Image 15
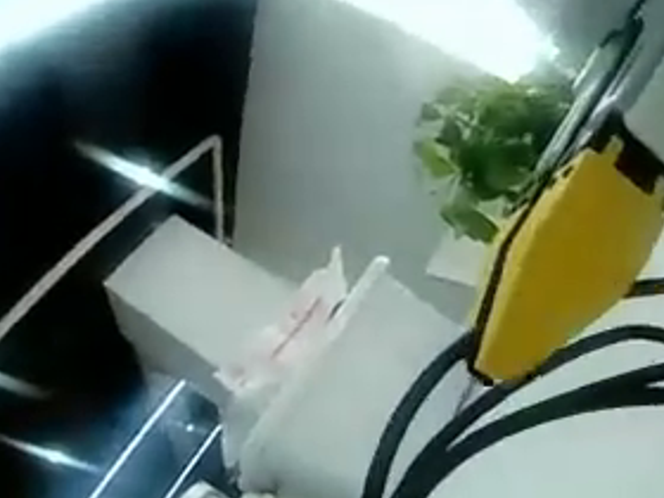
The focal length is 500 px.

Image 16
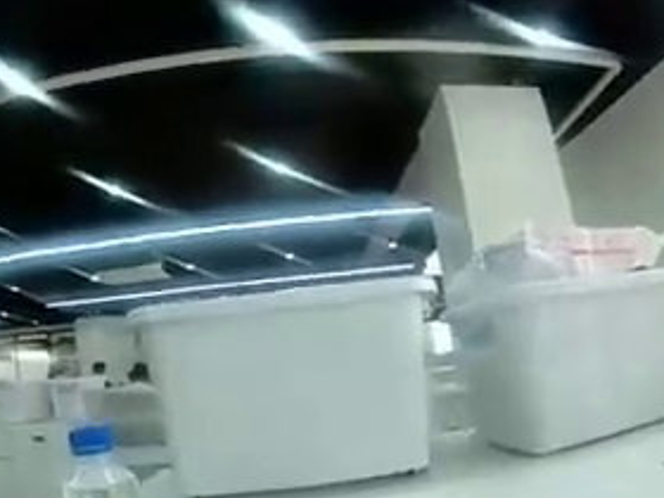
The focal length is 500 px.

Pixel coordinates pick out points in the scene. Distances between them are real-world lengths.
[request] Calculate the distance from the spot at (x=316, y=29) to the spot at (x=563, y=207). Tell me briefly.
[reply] Around 6.1 ft.
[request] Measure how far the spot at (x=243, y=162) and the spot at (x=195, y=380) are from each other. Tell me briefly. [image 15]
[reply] 5.7 ft or so.
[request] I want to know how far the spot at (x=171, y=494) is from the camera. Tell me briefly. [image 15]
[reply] 15.6 ft or so.
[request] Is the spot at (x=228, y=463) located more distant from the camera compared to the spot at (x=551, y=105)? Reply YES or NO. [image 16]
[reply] NO.
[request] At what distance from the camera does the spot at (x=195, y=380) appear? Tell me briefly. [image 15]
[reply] Around 10.4 ft.
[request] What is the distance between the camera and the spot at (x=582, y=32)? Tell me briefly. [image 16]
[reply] Around 9.0 ft.
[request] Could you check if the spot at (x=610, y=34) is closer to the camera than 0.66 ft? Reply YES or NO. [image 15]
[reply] YES.
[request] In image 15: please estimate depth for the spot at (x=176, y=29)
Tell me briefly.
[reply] Looks like 8.7 ft.
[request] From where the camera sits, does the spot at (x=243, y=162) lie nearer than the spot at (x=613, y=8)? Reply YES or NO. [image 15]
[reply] NO.
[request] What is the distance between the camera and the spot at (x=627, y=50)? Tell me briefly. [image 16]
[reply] Close to 9.4 ft.
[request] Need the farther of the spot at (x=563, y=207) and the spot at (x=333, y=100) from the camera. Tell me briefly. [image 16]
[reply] Farther: the spot at (x=333, y=100)
